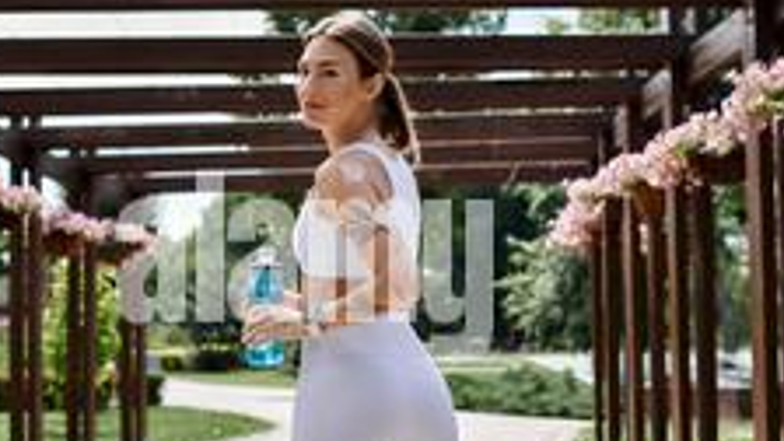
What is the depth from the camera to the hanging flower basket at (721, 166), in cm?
1053.1
